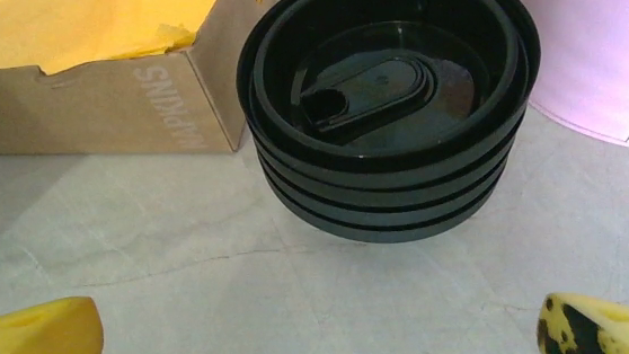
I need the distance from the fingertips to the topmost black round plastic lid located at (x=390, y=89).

8.2 cm.

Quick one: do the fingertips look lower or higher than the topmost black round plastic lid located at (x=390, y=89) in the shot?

Lower.

